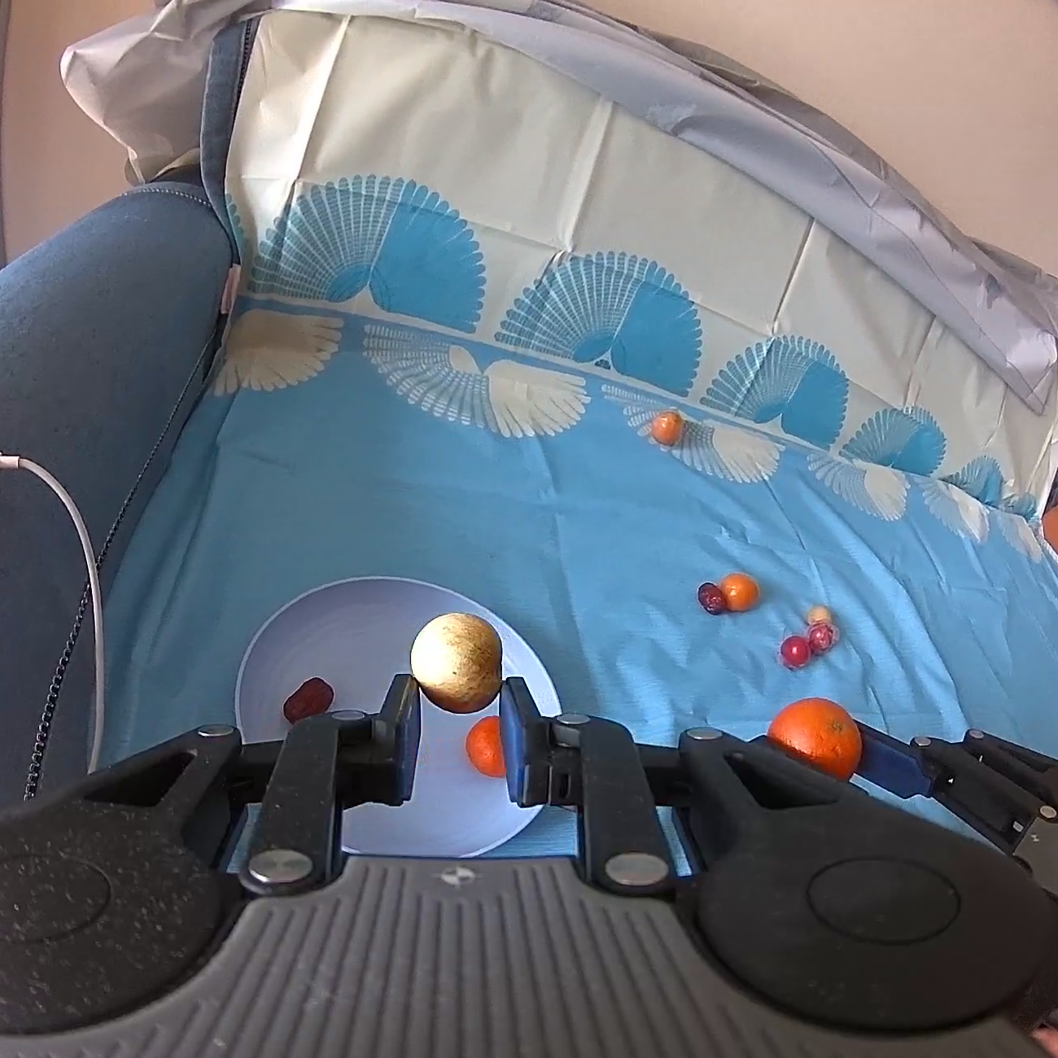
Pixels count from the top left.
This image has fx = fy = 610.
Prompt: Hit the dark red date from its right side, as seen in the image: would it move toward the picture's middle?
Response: no

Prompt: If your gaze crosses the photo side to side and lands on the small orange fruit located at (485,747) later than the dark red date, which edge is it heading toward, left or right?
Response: right

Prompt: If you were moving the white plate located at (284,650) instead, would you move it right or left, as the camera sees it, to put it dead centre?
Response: right

